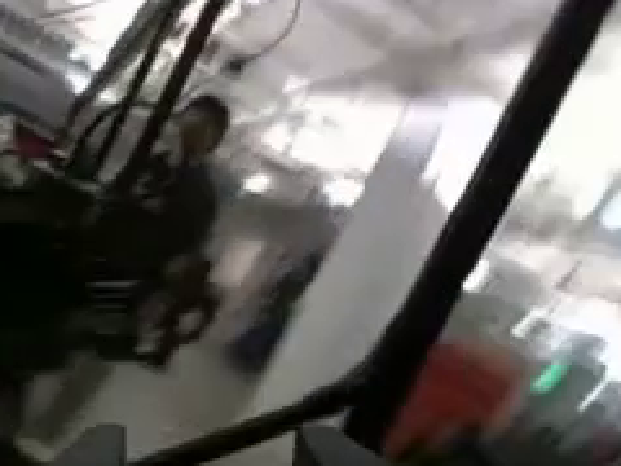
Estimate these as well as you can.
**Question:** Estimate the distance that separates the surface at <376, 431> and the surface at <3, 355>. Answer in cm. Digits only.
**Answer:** 40.6

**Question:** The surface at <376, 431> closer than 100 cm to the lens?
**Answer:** yes

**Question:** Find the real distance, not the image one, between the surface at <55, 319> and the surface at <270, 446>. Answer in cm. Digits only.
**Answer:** 33.1

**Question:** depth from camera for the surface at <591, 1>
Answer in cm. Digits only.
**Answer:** 83.0

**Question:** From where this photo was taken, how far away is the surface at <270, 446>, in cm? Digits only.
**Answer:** 82.5

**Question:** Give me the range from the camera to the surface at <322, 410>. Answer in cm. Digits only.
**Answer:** 81.2

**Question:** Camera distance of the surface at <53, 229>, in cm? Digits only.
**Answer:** 59.4

